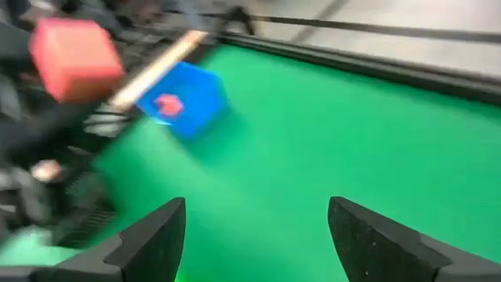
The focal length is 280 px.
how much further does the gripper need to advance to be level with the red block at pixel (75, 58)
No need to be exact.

Approximately 3 inches

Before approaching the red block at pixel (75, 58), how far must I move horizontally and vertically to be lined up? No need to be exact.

4 inches left and 2 inches up

